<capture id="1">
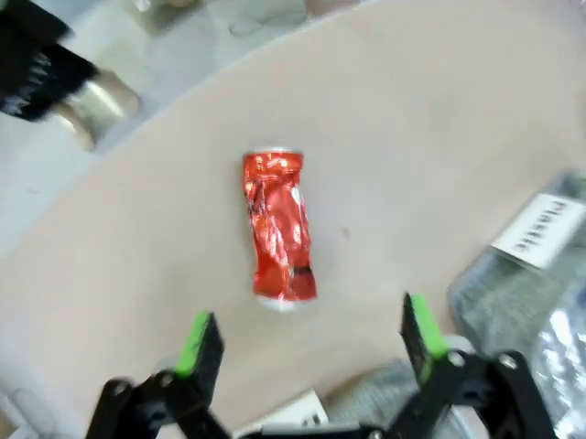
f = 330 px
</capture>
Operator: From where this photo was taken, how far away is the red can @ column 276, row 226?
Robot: I'd say 9.8 inches.
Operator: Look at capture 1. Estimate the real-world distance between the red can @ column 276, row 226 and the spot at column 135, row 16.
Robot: Approximately 52.6 inches.
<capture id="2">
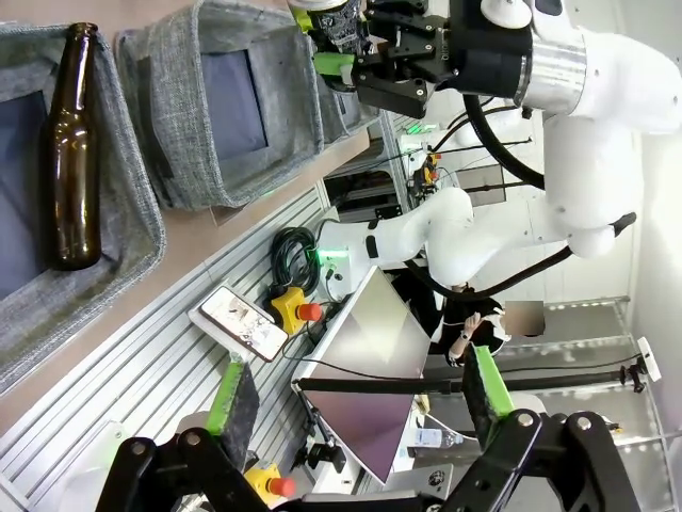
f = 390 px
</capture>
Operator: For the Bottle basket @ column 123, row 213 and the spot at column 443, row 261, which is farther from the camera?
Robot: It would be the spot at column 443, row 261.
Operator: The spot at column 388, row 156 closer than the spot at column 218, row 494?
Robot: no
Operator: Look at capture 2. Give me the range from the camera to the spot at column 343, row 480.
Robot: Around 31.0 inches.
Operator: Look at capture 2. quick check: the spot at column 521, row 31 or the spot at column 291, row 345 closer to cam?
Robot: Should be the spot at column 521, row 31.
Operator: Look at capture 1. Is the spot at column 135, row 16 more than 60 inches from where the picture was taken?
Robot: no
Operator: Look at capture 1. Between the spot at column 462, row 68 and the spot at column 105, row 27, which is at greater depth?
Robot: The spot at column 105, row 27 is the farther one.
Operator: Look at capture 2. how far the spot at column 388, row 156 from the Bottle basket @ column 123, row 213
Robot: They're about 67.7 inches apart.
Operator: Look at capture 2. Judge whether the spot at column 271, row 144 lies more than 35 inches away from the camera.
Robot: no
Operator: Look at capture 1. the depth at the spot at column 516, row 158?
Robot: 12.8 inches or so.
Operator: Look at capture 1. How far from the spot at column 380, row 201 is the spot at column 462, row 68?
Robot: Roughly 7.6 inches.
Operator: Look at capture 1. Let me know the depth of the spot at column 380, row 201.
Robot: The depth is 11.8 inches.
